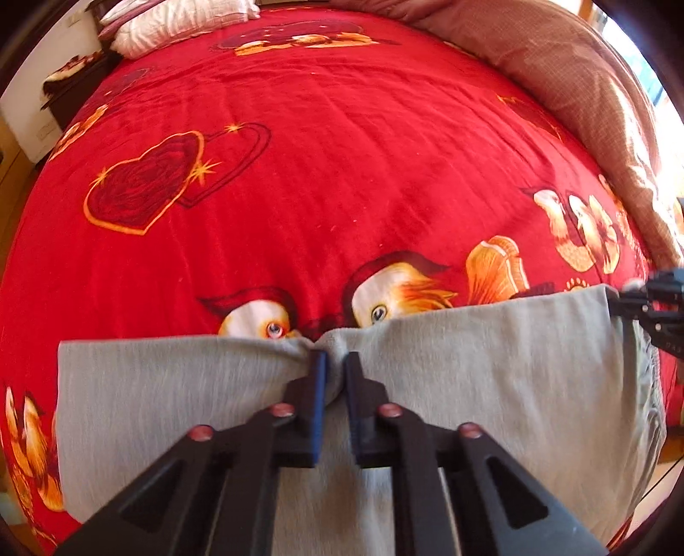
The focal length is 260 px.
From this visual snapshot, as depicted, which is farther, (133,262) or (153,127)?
(153,127)

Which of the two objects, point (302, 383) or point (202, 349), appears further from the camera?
point (202, 349)

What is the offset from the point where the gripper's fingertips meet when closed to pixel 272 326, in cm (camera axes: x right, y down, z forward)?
(-2.9, -1.7, -0.2)

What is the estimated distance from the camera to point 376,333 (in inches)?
4.91

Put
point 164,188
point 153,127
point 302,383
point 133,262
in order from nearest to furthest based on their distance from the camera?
point 302,383, point 133,262, point 164,188, point 153,127

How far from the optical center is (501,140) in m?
0.211

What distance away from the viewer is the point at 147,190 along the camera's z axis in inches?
6.62

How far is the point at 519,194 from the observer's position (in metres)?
0.175

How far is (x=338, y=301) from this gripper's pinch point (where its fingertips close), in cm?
3.0

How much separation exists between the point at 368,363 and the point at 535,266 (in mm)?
145

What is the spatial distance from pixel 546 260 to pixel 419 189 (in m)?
0.115

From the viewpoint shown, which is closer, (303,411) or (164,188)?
(303,411)

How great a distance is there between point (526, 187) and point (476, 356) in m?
0.180

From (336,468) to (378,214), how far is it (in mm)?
143

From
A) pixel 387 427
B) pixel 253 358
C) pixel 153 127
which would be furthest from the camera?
pixel 153 127

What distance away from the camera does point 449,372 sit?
0.386ft

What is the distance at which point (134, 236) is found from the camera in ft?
0.490

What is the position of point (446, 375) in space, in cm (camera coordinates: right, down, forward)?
(5.8, 4.2, 11.7)

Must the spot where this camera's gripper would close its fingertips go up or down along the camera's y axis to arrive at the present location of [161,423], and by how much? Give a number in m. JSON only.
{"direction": "down", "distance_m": 0.033}

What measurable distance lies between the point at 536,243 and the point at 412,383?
15.1 cm

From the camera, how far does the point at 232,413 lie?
0.355ft

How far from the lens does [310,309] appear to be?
5.21 inches

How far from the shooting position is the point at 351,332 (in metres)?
0.124

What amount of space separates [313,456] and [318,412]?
1.7 centimetres

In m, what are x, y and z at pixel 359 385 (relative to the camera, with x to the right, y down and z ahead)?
(0.011, 0.036, 0.097)

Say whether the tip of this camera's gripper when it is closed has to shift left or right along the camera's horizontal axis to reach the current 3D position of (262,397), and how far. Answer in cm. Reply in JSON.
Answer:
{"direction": "left", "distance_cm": 3.2}

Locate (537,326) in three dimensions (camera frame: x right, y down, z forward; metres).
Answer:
(0.130, 0.022, 0.127)
